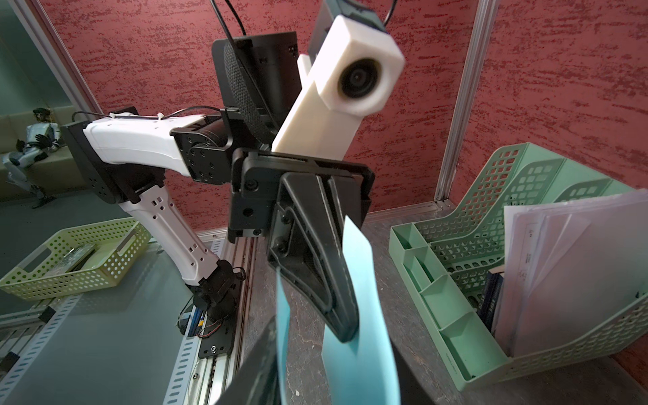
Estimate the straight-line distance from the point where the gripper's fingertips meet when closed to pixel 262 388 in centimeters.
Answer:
3.6

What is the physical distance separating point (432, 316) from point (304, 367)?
0.947 feet

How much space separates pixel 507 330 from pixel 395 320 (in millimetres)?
204

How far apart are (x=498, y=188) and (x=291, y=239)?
0.664m

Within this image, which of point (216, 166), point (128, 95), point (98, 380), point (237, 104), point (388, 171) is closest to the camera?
point (237, 104)

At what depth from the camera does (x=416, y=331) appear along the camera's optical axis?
1.624ft

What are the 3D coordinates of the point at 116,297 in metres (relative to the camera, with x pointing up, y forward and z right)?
(-0.255, 0.624, -0.561)

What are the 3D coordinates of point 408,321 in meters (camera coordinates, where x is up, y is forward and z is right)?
(-0.260, 0.512, 0.200)

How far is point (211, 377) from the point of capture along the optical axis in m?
0.463

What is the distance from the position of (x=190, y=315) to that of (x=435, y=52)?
0.904 meters

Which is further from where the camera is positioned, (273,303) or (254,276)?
(254,276)

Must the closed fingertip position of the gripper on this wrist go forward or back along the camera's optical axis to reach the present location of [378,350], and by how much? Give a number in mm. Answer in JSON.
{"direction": "back", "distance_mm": 21}

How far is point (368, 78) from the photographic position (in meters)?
0.105

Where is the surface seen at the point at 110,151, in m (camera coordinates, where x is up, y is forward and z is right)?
(0.059, 0.307, -0.285)

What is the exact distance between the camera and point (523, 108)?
0.543 meters

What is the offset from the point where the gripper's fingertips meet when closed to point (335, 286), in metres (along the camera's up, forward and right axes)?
(0.015, 0.005, 0.006)

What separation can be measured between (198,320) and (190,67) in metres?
0.574

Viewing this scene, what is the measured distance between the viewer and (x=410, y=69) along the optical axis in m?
0.637

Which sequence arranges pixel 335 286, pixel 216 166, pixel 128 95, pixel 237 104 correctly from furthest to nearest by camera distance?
pixel 128 95
pixel 216 166
pixel 237 104
pixel 335 286

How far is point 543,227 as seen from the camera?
0.323m

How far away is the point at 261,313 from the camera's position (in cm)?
56.0

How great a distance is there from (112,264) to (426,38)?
40.54 inches

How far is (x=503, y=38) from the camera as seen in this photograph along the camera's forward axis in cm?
56.0

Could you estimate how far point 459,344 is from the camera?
46.0cm

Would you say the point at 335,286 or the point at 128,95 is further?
the point at 128,95

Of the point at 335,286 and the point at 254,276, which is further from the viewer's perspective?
the point at 254,276

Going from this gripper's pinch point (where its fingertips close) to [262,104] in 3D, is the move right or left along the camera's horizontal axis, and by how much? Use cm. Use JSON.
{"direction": "left", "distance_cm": 4.8}
